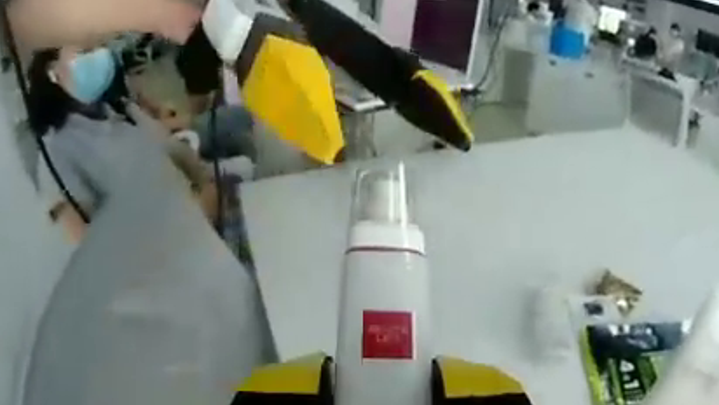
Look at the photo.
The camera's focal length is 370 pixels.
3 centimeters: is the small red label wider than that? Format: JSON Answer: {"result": false}
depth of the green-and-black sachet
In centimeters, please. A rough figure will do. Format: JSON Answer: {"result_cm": 28}
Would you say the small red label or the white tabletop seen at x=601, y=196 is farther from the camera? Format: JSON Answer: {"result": "white tabletop"}
